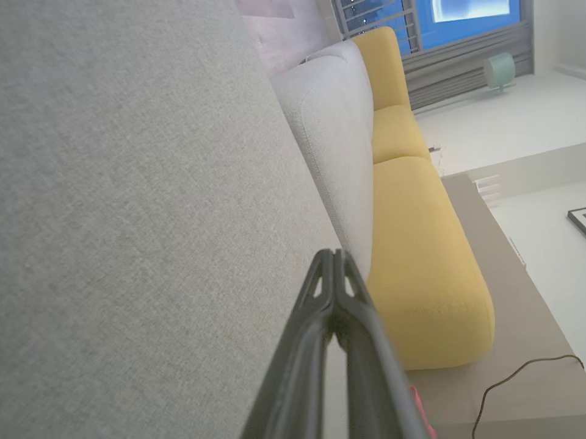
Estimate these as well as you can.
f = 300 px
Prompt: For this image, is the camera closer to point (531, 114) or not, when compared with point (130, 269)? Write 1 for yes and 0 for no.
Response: 0

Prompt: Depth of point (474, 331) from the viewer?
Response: ~756 mm.

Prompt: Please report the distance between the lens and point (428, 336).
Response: ~793 mm.

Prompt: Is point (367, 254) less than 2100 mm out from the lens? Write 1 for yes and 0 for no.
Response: 1

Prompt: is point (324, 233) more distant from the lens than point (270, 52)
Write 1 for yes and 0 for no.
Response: 0

